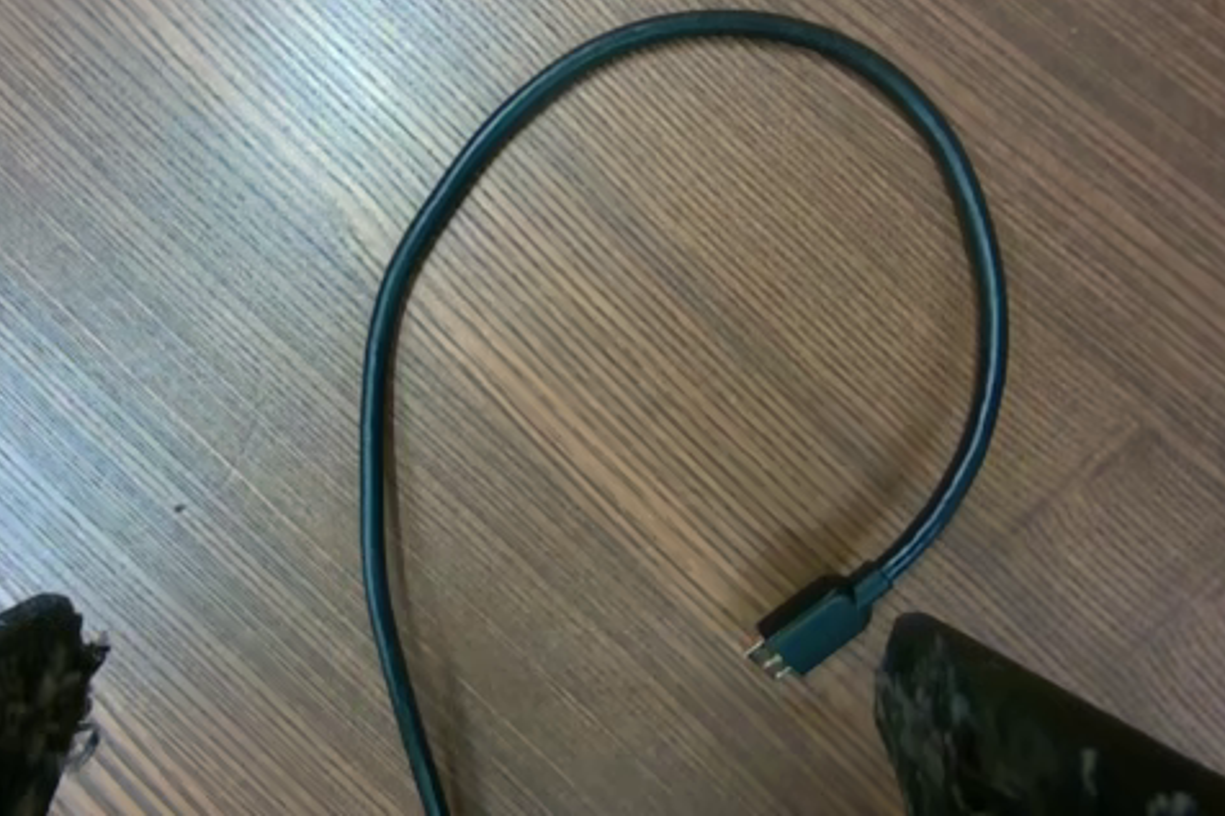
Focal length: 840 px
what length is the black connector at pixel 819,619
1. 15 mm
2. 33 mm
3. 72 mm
2
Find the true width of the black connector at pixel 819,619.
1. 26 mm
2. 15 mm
2
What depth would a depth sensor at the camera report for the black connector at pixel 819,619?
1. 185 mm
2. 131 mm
1
